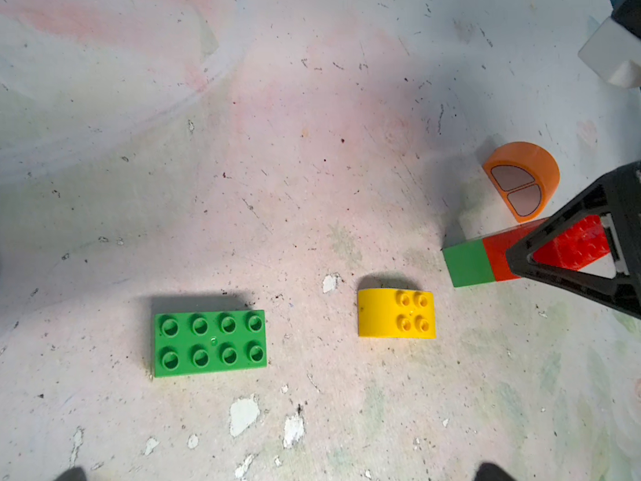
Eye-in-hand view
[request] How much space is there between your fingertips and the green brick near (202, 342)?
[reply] Something like 12.7 cm.
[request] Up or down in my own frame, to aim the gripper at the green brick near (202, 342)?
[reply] It's down in the gripper's frame.
